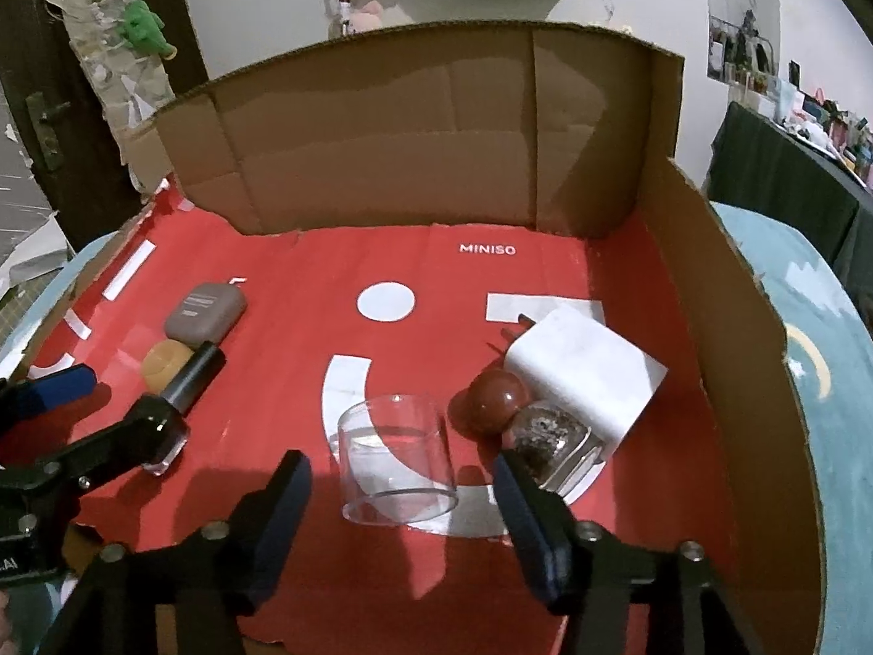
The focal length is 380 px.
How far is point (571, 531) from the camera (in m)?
0.074
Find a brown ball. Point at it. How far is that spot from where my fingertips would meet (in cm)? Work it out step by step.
Where the fingertips would meet: pixel (403, 465), depth ≈ 12.9 cm
Brown ball: pixel (496, 393), depth ≈ 13.7 cm
Forward = object depth − fingertip depth = 13.7 − 12.9 = 0.8 cm
Right of the fingertips ≈ 3.5 cm
Down from the fingertips ≈ -2.4 cm
Total distance = √(forward² + right² + down²) = √(0.8² + 3.5² + (-2.4)²) = 4.3 cm
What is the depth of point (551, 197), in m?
0.208
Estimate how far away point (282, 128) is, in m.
0.213
